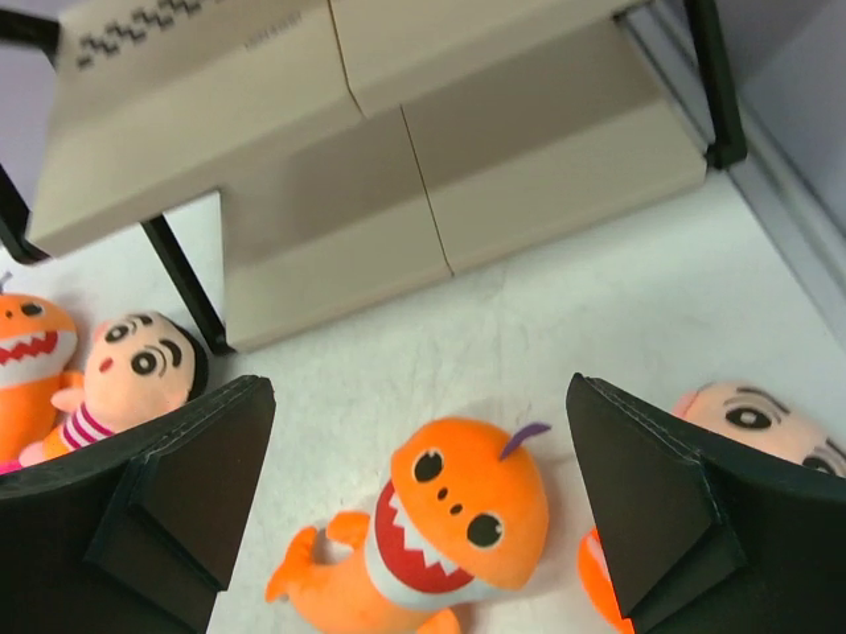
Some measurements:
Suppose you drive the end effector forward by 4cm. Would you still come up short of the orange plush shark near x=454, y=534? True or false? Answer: false
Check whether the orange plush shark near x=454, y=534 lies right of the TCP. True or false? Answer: true
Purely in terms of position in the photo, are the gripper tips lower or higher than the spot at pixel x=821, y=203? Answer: lower
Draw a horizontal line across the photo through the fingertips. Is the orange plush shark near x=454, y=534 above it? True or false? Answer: false
